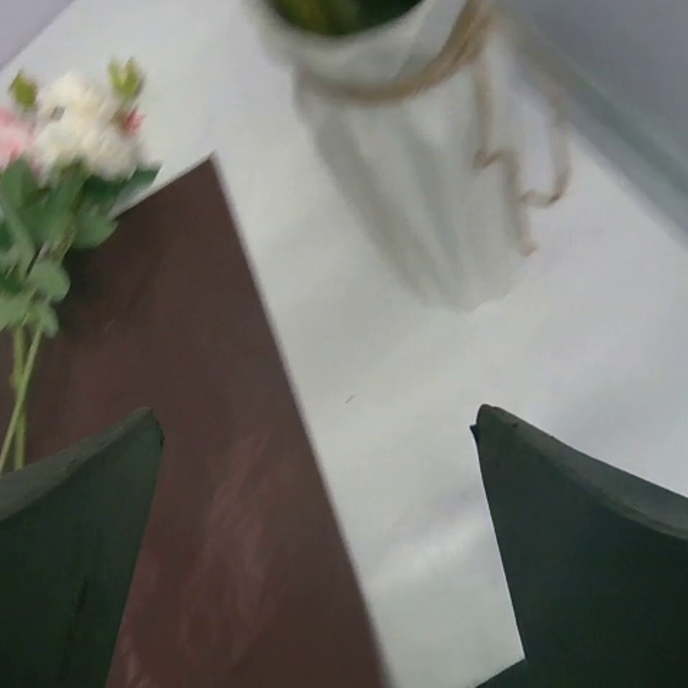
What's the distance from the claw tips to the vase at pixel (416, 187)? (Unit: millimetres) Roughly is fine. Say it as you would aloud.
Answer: One hundred ten millimetres.
